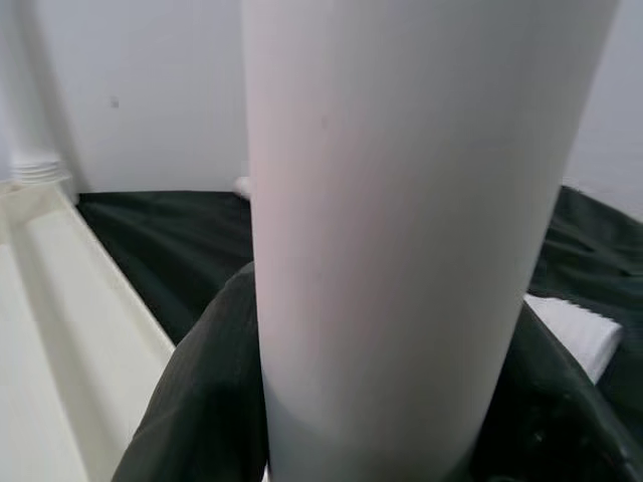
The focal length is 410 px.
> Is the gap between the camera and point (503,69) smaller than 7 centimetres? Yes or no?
Yes.
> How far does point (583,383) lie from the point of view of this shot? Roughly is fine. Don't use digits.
Six centimetres.
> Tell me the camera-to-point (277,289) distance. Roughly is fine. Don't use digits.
Five centimetres.
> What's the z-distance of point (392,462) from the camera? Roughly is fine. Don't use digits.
Six centimetres.
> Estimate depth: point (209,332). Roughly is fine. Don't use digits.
Six centimetres.
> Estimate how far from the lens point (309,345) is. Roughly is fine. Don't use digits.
Five centimetres.
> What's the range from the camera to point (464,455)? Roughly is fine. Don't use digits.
Six centimetres.
